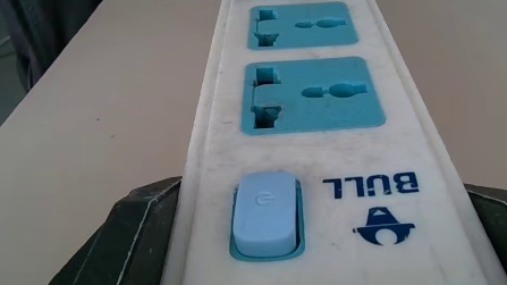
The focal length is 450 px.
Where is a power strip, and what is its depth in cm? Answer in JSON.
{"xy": [334, 261], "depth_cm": 7.2}
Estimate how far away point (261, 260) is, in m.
0.073
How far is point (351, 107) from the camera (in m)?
0.105
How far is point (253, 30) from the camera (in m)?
0.142
